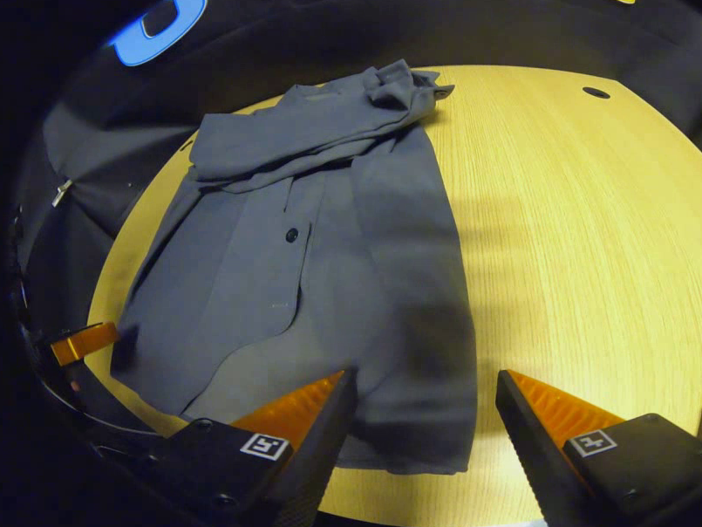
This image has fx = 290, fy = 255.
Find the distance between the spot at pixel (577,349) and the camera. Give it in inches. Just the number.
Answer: 5.1
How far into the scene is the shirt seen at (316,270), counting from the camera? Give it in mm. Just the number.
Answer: 225
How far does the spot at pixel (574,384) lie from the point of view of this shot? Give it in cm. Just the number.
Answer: 11.8
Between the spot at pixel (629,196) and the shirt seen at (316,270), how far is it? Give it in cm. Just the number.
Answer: 31.1
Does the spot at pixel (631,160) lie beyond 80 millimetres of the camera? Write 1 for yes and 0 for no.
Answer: 1
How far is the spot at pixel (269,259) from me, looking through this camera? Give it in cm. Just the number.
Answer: 24.8
